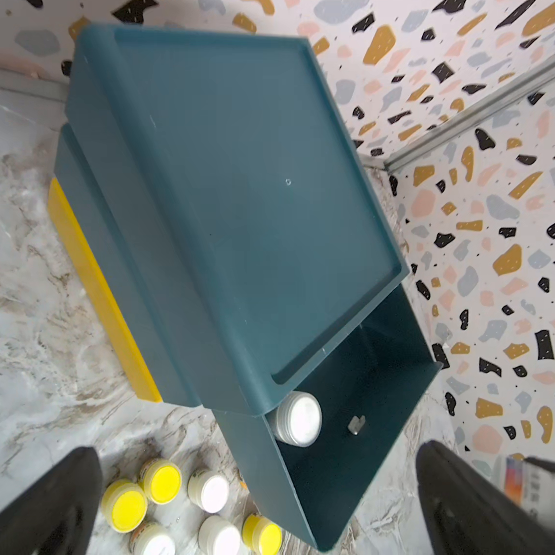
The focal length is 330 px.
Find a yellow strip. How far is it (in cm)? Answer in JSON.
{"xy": [59, 208], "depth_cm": 28.9}
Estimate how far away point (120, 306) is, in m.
0.271
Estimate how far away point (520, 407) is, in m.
0.639
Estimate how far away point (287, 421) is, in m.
0.217
